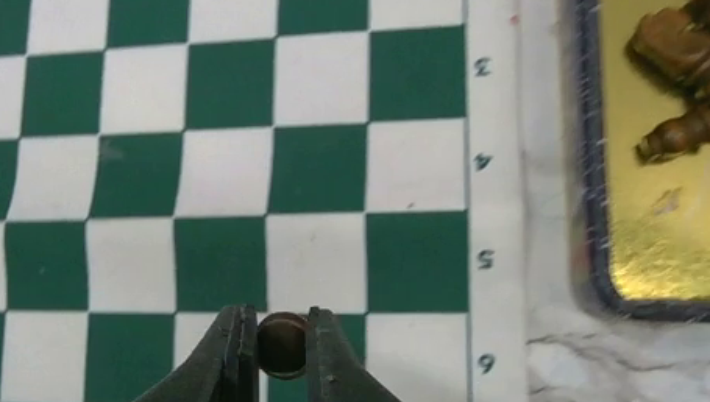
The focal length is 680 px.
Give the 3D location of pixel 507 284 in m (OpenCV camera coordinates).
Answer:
(0.054, 0.030, 0.243)

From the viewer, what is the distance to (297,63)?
0.885ft

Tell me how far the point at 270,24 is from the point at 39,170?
114mm

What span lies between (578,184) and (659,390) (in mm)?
76

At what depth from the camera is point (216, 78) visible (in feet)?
0.895

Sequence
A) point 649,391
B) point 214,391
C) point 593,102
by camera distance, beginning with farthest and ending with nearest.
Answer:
point 649,391
point 593,102
point 214,391

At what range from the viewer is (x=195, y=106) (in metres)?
0.271

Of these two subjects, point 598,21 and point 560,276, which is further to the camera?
point 560,276

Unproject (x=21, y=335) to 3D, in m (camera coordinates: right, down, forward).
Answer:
(-0.136, 0.055, 0.262)

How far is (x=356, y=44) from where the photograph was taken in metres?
0.268

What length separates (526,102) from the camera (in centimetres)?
25.6

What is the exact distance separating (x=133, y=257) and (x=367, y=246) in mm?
93

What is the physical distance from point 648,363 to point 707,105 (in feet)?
0.293

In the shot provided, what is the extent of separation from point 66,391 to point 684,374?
22.7 centimetres

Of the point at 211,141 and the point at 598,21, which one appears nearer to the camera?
the point at 598,21

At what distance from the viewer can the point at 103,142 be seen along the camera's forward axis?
0.273 meters

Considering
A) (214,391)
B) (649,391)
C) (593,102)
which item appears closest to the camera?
(214,391)

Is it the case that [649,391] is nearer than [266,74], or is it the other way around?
[649,391]

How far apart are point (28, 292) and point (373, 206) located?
14.4 cm

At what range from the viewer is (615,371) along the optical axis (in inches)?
9.29

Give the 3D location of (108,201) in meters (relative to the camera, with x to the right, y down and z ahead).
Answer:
(-0.100, 0.000, 0.268)

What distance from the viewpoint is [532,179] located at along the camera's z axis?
0.822 feet

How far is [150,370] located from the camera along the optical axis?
0.254 m
